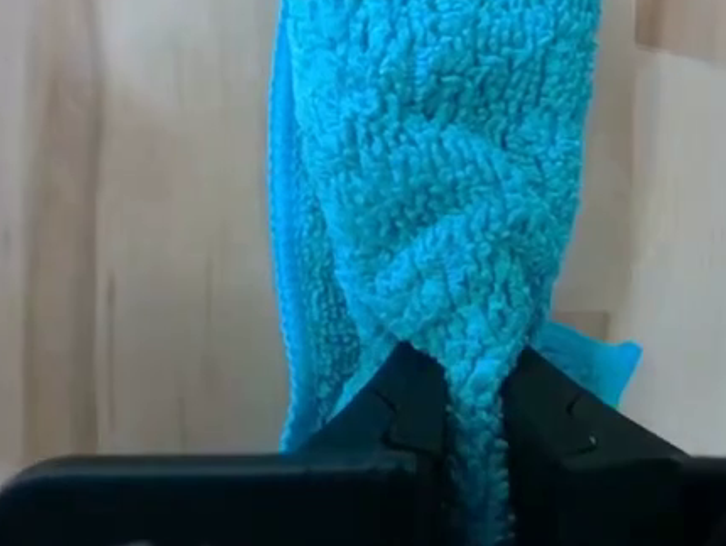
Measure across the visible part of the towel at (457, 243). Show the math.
Physical span ≈ 5.4 cm
Edges: (274, 253), (567, 237)
Span in pixels = √((567 - 274)² + (253 - 237)²) = 293 px
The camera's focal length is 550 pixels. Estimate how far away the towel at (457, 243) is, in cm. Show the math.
Depth = focal length × physical span / span in pixels = 550 × 5.4 / 293 = 10.1 cm
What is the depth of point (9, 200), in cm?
8.0
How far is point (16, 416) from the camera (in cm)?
8.1
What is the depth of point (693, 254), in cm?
14.3
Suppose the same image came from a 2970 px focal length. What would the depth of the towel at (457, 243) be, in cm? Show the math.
Depth = focal length × physical span / span in pixels = 2970 × 5.4 / 293 = 54.7 cm
